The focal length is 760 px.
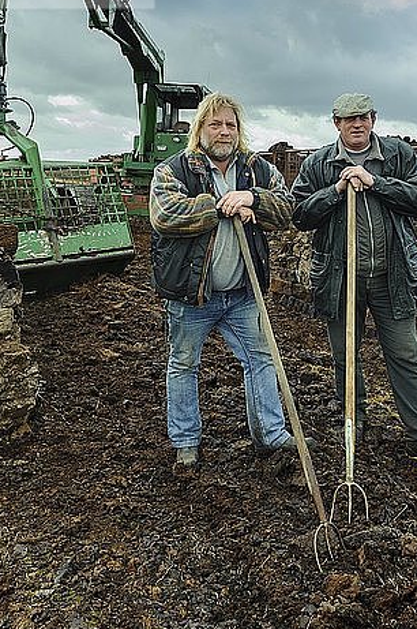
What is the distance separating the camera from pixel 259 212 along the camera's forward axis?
373 cm

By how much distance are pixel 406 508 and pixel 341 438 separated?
89 centimetres

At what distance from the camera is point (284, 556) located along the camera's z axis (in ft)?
10.6

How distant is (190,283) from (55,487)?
1292mm

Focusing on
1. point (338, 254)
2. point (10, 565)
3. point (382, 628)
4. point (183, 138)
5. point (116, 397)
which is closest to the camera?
point (382, 628)

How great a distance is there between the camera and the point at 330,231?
3.99 m

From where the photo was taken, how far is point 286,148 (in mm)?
11056

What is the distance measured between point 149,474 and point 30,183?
3882mm

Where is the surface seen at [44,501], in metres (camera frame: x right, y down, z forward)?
(-0.82, 0.93, 3.82)

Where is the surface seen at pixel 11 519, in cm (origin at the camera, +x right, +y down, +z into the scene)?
(-95, 98, 368)

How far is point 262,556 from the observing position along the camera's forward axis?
10.7 feet

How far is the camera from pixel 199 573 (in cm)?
322

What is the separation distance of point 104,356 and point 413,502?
2.90 metres

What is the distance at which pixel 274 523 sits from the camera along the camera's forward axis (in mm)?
3505

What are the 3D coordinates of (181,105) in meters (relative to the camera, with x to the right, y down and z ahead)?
(-0.43, -3.39, 12.40)

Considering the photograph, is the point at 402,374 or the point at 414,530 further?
the point at 402,374

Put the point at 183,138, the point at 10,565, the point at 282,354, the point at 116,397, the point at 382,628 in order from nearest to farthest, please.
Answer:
the point at 382,628 < the point at 10,565 < the point at 116,397 < the point at 282,354 < the point at 183,138

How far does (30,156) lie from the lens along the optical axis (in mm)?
7043

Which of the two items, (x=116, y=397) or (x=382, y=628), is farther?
(x=116, y=397)

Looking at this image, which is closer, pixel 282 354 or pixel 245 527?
pixel 245 527

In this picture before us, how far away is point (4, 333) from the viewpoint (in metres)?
4.51

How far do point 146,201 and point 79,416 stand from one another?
7659 millimetres

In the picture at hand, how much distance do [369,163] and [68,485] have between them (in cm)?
228
